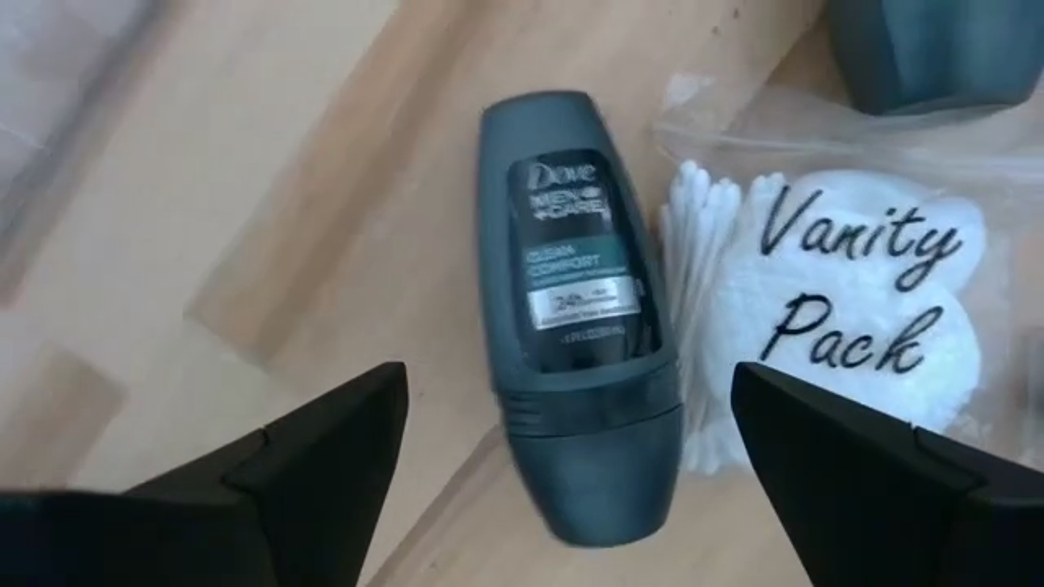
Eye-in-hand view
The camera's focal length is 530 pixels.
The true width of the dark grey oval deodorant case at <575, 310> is 1.6 inches.
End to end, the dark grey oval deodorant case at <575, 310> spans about 4.3 inches.
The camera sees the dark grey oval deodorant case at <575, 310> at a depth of 4.7 inches.
